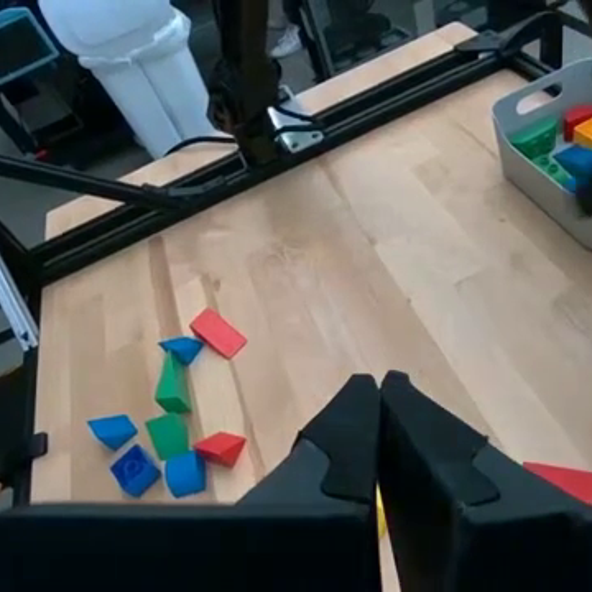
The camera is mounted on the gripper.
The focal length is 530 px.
Camera distance of the green block @ (166, 428)? I need it in inches. Reply in plain English.
=> The green block @ (166, 428) has a depth from the camera of 19.5 inches.
narrower than 3 inches, the small blue block @ (134, 469)? Answer yes or no.
=> Yes.
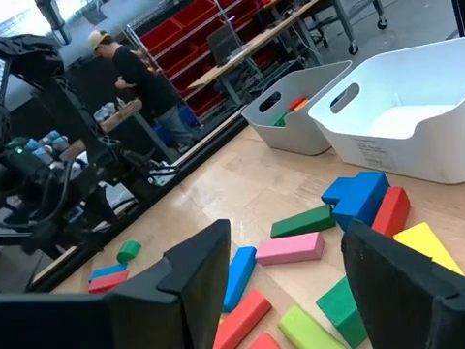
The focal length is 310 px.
Camera distance of the white bin @ (418, 80)? I need it in inches. Reply in plain English.
=> The white bin @ (418, 80) has a depth from the camera of 15.4 inches.
narrower than 0.5 inches, the pink bar @ (300, 247)? Answer yes or no.
=> No.
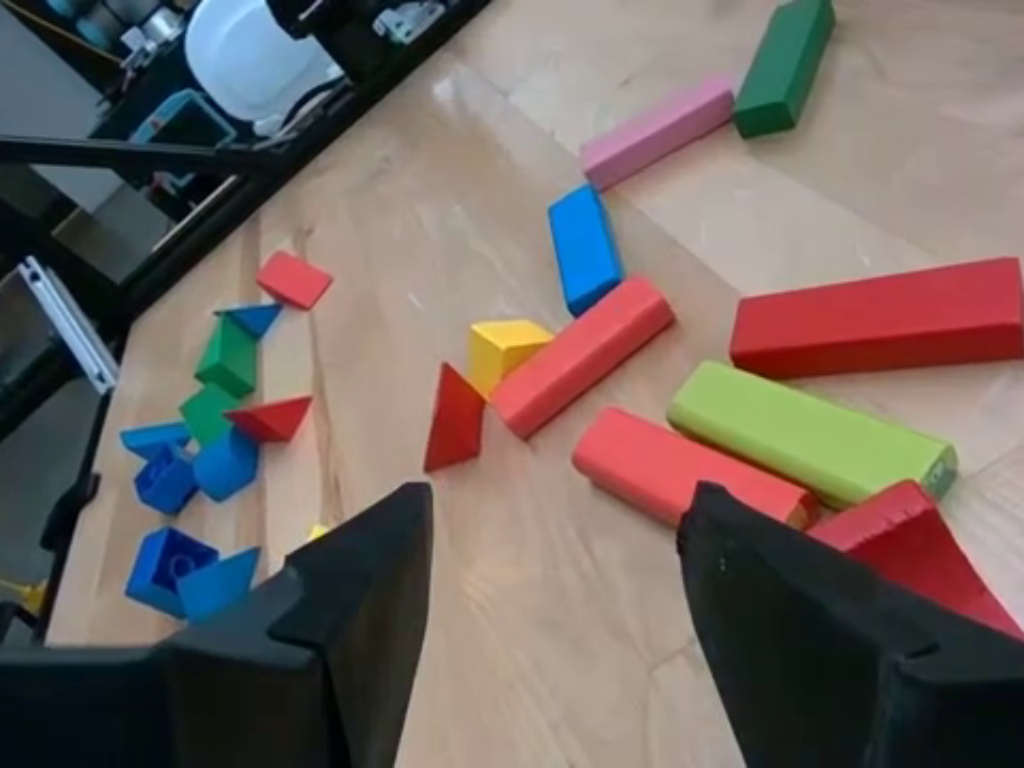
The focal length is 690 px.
Camera distance of the green block @ (828, 446)? I need it in inches. Reply in plain English.
=> The green block @ (828, 446) has a depth from the camera of 7.3 inches.
narrower than 2 inches, the green block @ (828, 446)? Answer yes or no.
=> Yes.
